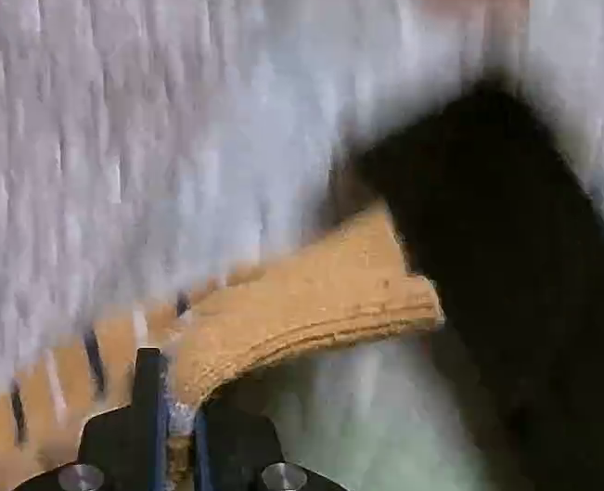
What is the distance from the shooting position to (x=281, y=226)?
0.20m

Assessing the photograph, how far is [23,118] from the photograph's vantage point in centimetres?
27.3

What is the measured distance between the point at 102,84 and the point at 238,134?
0.09m

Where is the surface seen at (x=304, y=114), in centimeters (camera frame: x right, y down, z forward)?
(0.2, -5.0, 21.7)

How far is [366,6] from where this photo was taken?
0.23m

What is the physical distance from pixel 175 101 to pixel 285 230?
0.09m

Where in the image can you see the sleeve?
[299, 310]

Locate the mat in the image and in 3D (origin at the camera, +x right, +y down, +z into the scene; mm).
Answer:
(85,96), at (-106, -74, 263)

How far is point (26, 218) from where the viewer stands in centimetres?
24.5

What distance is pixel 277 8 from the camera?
0.24 metres

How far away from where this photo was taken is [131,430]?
0.10m

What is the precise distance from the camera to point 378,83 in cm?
21.2

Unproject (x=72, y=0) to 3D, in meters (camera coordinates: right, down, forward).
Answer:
(-0.131, -0.147, 0.298)

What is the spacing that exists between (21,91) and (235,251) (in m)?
0.17

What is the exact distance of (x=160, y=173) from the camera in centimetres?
23.0
